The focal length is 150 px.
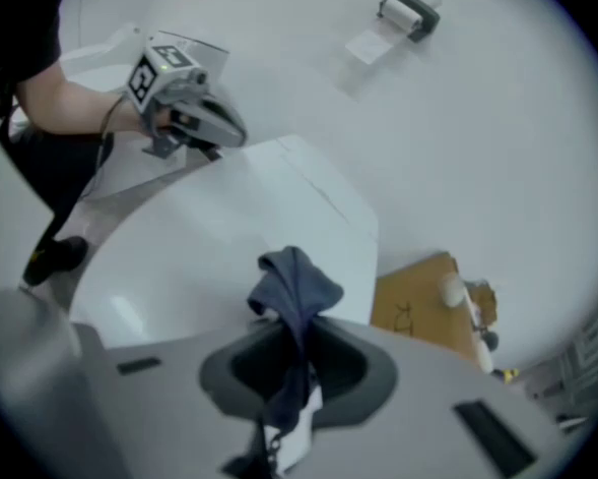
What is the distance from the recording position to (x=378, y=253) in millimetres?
715

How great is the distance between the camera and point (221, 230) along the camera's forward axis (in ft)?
0.570

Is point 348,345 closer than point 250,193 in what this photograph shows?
Yes

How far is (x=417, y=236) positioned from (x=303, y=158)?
589 millimetres

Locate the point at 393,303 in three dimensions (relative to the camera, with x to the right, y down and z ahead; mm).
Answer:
(408, 275, 570)

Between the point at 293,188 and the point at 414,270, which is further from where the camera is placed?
the point at 414,270

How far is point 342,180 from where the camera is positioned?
457 millimetres

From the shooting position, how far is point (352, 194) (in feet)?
1.485

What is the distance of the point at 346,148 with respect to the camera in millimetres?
527

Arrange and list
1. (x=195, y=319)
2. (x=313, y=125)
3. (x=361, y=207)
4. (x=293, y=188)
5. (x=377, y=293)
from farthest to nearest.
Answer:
(x=377, y=293) → (x=313, y=125) → (x=361, y=207) → (x=293, y=188) → (x=195, y=319)

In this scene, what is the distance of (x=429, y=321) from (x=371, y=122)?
0.712 m

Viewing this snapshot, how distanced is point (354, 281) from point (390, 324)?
41.6 centimetres

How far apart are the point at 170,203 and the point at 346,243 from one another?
1.017 ft

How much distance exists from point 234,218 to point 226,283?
0.278 ft

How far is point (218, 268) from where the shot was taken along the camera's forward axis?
6.03 inches

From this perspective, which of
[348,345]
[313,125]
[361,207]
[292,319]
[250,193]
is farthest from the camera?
[313,125]

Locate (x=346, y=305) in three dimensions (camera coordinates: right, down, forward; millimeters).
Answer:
(80, 111, 239)

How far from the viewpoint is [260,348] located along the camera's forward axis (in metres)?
0.067

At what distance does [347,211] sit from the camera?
15.19 inches

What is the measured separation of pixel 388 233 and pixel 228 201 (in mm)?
668

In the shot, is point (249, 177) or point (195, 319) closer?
point (195, 319)

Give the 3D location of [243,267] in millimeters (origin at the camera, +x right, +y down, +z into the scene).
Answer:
(-65, 33, 170)

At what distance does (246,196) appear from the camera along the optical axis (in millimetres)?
218
